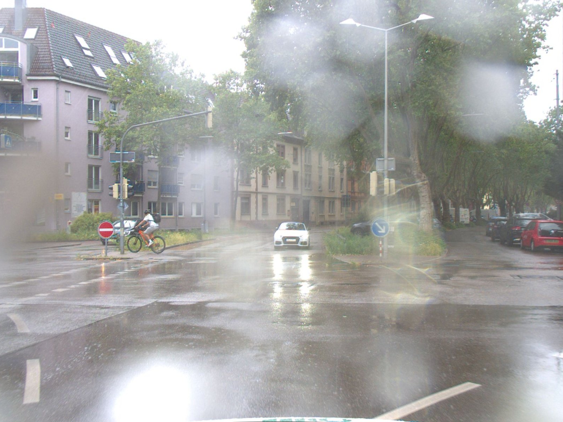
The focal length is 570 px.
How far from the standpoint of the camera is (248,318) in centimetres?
827

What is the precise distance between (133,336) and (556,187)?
28.6 m

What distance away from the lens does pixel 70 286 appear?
68.9 feet

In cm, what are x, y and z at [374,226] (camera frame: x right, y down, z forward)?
(318, 50, 1951)

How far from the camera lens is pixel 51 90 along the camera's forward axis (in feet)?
146

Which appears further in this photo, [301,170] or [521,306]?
[301,170]

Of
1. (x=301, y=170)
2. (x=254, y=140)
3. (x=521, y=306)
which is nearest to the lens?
(x=521, y=306)

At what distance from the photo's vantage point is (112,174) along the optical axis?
162 feet

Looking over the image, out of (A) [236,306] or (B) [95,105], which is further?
(B) [95,105]

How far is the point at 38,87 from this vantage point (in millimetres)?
44537

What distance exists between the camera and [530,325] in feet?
25.1

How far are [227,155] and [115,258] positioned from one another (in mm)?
35632

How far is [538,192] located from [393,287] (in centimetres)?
2408

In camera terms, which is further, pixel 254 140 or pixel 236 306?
pixel 254 140

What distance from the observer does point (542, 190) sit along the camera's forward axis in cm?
3749

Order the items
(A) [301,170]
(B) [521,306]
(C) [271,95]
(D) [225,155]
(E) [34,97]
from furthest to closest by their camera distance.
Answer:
(A) [301,170] > (D) [225,155] > (E) [34,97] > (C) [271,95] > (B) [521,306]

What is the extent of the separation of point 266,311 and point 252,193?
59445mm

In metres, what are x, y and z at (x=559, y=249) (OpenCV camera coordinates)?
(12.90, 1.70, 26.50)

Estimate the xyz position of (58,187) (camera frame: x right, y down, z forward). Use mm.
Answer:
(-17579, -1752, 44711)

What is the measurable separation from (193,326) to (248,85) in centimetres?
2527

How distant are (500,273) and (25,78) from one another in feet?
134

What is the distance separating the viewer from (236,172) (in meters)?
65.4

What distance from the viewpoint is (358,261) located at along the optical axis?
1964 centimetres
